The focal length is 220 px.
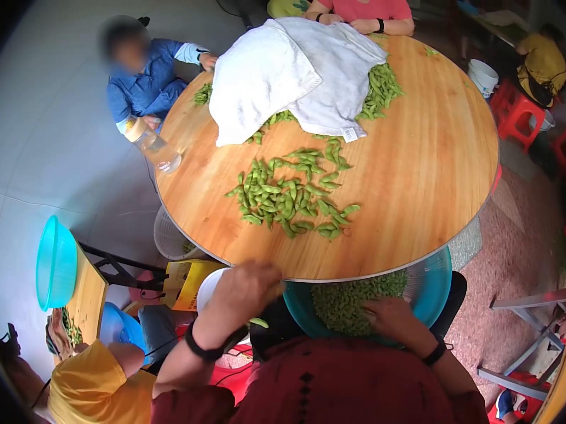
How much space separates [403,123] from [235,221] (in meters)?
0.452

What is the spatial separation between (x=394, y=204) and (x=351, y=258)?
132mm

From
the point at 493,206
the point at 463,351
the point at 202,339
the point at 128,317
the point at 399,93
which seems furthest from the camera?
the point at 493,206

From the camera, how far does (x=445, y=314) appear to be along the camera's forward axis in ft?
1.427

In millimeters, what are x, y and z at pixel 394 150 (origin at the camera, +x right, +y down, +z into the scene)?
(242, -133, 414)

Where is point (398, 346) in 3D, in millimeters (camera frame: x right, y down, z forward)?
(182, 220, 265)

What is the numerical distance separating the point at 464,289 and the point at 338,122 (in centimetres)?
59.0

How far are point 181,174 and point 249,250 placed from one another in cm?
30.6

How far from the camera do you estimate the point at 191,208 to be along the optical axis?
490 millimetres

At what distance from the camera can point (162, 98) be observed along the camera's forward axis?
834 mm

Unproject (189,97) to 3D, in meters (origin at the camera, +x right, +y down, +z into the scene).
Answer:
(-0.377, -0.448, 0.720)

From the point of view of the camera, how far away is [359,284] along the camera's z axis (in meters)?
0.552

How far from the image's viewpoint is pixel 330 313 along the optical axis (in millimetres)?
520

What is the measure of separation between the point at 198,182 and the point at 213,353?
0.393m

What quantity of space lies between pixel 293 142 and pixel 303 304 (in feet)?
1.309

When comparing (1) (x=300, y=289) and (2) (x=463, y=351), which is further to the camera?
(2) (x=463, y=351)

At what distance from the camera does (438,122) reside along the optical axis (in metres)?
0.415

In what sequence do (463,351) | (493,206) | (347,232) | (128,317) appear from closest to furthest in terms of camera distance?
(347,232)
(128,317)
(463,351)
(493,206)

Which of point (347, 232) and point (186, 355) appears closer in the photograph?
point (186, 355)

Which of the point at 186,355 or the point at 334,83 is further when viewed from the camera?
the point at 334,83

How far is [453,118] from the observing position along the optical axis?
404 millimetres

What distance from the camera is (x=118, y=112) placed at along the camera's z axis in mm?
730

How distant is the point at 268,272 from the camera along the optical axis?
0.304 metres
